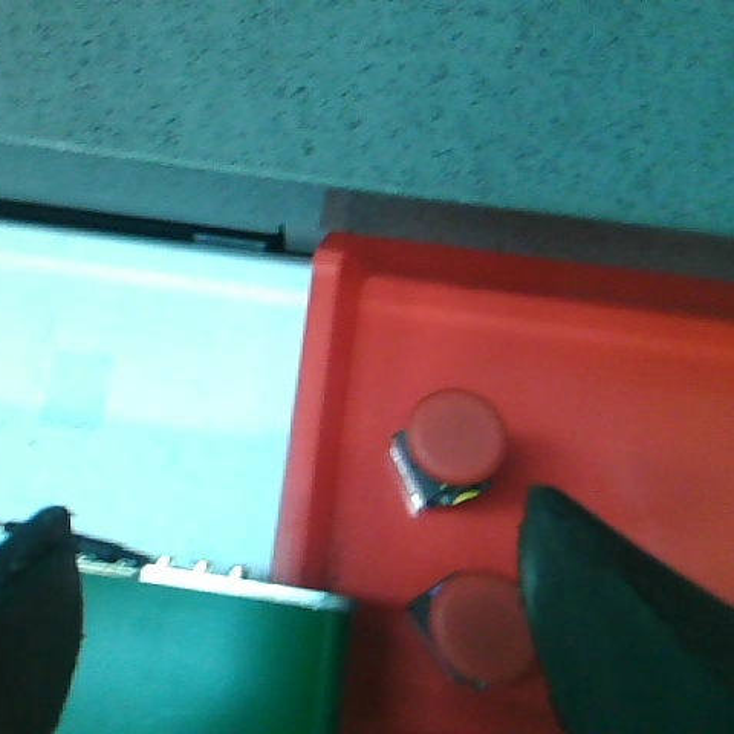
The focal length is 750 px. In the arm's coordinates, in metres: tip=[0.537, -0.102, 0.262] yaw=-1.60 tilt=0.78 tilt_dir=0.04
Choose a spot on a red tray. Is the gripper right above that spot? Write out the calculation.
Red tray: at (633, 383)
Spot straight below the gripper: (340, 625)
Offset right in the picture ≈ 0.146 m
Offset up in the picture ≈ 0.108 m
Picture right, in the arm's axes = (cos(yaw), sin(yaw)) = (cos(-1.60), sin(-1.60)) = (-0.029, -1.000)
Picture up, in the arm's axes = (-sin(yaw), cos(yaw)) = (1.000, -0.029)
Move = offset right * picture right + offset up * picture up = 0.146 * (-0.029, -1.000) + 0.108 * (1.000, -0.029) = (0.104, -0.149) m
Goal = tip + move = (0.537, -0.102) + (0.104, -0.149) = (0.641, -0.251) m
Distance to move = sqrt(0.104^2 + (-0.149)^2) = 0.182 m
Lined up (within 0.02 m)? 0.182 >= 0.02, so no
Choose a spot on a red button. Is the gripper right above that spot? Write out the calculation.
Red button: at (456, 435)
Spot straight below the gripper: (340, 625)
Offset right in the picture ≈ 0.048 m
Offset up in the picture ≈ 0.064 m
Picture right, in the arm's axes = (cos(yaw), sin(yaw)) = (cos(-1.60), sin(-1.60)) = (-0.029, -1.000)
Picture up, in the arm's axes = (-sin(yaw), cos(yaw)) = (1.000, -0.029)
Move = offset right * picture right + offset up * picture up = 0.048 * (-0.029, -1.000) + 0.064 * (1.000, -0.029) = (0.063, -0.050) m
Goal = tip + move = (0.537, -0.102) + (0.063, -0.050) = (0.600, -0.152) m
Distance to move = sqrt(0.063^2 + (-0.050)^2) = 0.080 m
Lined up (within 0.02 m)? 0.080 >= 0.02, so no
